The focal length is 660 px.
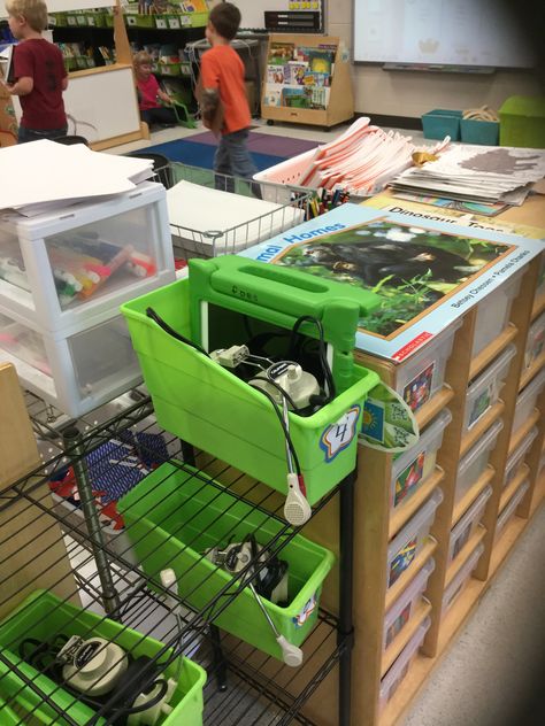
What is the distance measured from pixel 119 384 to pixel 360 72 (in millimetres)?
5236

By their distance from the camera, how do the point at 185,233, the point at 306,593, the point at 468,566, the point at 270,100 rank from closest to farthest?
1. the point at 306,593
2. the point at 185,233
3. the point at 468,566
4. the point at 270,100

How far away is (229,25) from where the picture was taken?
3162 mm

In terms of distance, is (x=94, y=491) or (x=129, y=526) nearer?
(x=129, y=526)

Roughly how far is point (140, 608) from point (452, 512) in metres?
0.67

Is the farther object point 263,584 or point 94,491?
point 94,491

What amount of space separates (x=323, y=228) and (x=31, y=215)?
0.58 meters

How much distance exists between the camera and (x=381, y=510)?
1.02m

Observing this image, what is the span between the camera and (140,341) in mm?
959

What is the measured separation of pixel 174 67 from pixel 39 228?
6.11 metres

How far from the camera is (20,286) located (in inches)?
38.9

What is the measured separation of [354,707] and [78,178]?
109 cm

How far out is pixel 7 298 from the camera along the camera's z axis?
0.99m

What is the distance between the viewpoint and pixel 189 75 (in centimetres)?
627

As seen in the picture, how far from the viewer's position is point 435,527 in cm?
135

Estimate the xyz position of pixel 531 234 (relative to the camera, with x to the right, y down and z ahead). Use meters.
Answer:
(0.50, -0.25, 1.26)

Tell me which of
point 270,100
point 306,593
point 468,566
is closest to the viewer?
point 306,593

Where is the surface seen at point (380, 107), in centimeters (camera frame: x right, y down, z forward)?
(91, -217, 559)

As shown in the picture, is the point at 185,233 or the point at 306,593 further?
the point at 185,233

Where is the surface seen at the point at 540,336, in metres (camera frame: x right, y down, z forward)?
(0.61, -0.06, 1.49)

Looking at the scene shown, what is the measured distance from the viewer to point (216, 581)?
103 centimetres

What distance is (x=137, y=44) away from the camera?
675 centimetres

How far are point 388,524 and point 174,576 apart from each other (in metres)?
0.34
